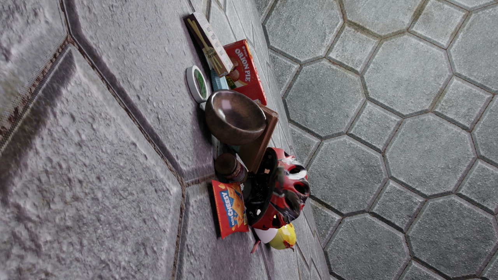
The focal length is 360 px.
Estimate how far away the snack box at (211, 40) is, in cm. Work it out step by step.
Opposite edges: (191, 13), (227, 74)
Real span ≈ 20.3 cm
Span in the image = √((227 - 191)² + (74 - 13)²) = 71 px
Depth = focal length · real span / span in the image = 360 · 20.3 / 71 = 102.9 cm
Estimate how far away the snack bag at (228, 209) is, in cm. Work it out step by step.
Opposite edges: (212, 179), (223, 238)
Real span ≈ 14.2 cm
Span in the image = √((223 - 212)² + (238 - 179)²) = 60 px
Depth = focal length · real span / span in the image = 360 · 14.2 / 60 = 85.2 cm
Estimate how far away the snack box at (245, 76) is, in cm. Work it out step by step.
Opposite edges: (242, 39), (264, 105)
Real span ≈ 23.9 cm
Span in the image = √((264 - 242)² + (105 - 39)²) = 70 px
Depth = focal length · real span / span in the image = 360 · 23.9 / 70 = 122.9 cm
